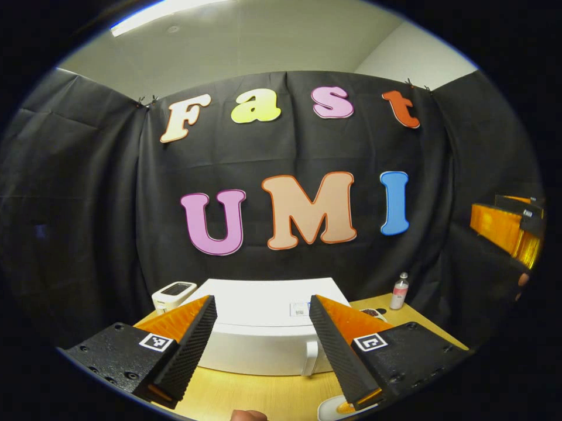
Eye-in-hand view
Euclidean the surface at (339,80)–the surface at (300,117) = 37.5 cm
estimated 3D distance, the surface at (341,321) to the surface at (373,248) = 67.7 cm
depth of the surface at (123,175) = 65.4 cm
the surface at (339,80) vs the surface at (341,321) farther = The surface at (339,80)
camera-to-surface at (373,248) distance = 67.7 cm
